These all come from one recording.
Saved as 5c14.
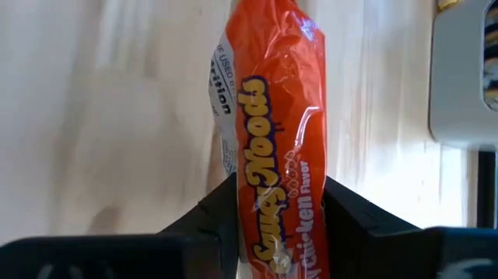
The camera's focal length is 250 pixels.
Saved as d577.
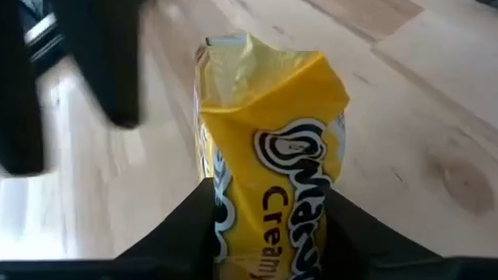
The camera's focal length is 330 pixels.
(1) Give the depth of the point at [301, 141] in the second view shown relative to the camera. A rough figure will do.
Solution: 0.07 m
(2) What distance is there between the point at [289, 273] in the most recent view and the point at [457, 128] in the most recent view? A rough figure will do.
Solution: 0.14 m
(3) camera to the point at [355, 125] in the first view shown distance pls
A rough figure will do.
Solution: 0.27 m
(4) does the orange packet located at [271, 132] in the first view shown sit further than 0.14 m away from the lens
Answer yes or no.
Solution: no
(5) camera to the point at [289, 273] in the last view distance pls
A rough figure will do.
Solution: 0.08 m
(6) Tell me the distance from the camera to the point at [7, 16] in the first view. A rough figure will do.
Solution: 0.15 m
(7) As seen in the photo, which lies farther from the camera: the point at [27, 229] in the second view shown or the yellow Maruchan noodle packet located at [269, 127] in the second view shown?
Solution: the point at [27, 229] in the second view shown
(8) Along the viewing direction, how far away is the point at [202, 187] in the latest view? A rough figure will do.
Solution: 0.10 m
